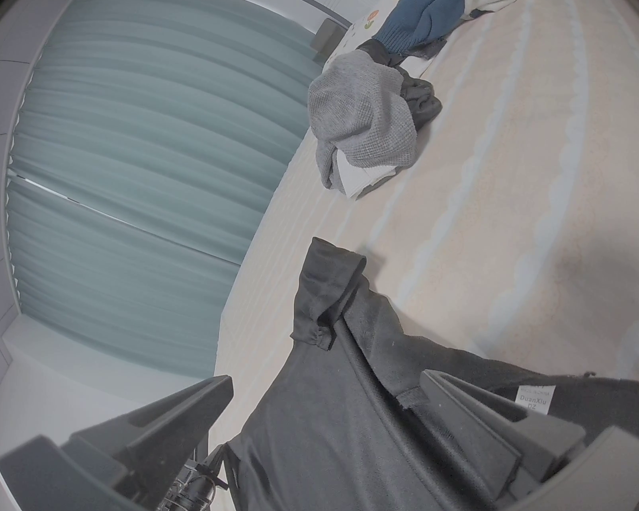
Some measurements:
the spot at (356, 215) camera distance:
28 centimetres
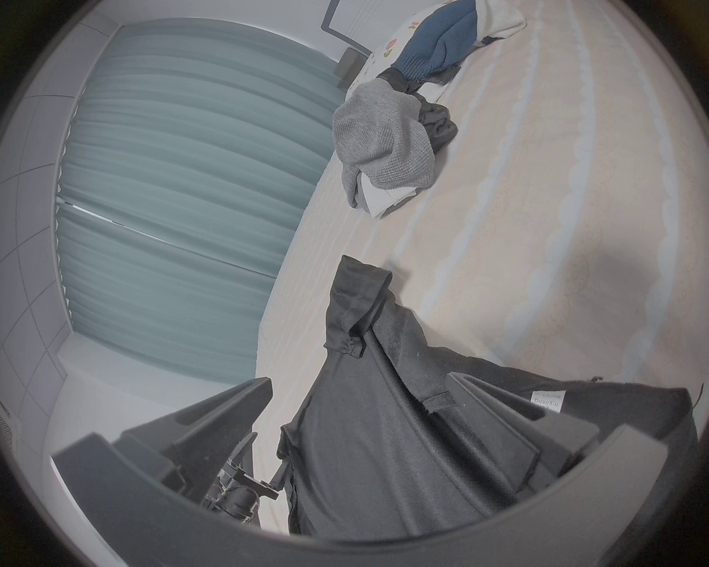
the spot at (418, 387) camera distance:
14 centimetres
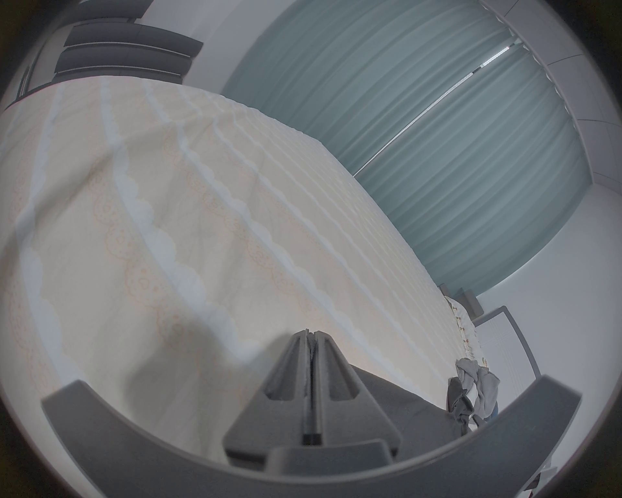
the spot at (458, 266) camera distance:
120 centimetres
